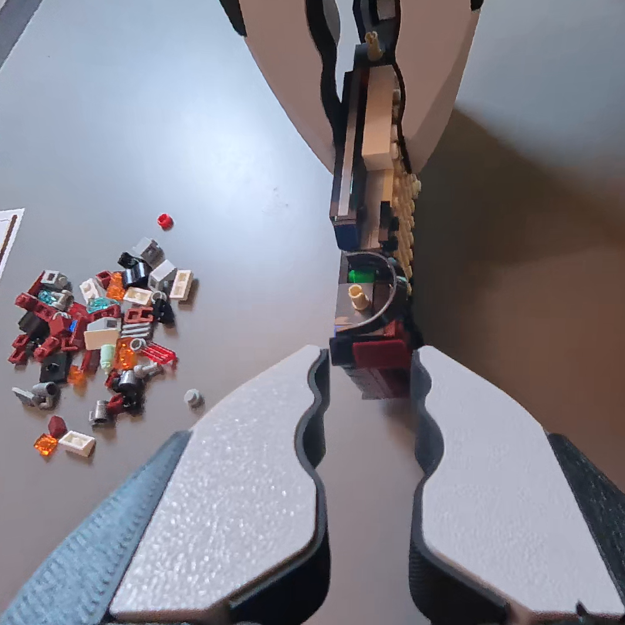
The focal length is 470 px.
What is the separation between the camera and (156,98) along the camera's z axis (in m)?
0.352

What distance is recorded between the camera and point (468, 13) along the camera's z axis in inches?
5.88

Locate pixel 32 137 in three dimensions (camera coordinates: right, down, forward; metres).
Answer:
(-0.190, -0.115, 0.385)

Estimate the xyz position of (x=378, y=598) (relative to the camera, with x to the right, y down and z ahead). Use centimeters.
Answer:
(2.5, 10.7, 15.8)

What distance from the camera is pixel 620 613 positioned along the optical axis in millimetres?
53

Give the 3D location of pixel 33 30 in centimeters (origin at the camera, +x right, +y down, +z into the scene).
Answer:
(-21.7, -21.8, 45.6)

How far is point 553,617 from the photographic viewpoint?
53 mm

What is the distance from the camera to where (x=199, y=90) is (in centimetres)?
34.0

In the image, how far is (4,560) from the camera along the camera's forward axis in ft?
0.745

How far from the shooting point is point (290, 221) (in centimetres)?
26.1

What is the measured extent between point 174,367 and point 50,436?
0.073m

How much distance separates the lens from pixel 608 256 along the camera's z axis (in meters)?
0.187

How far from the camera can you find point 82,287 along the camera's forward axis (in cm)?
28.8
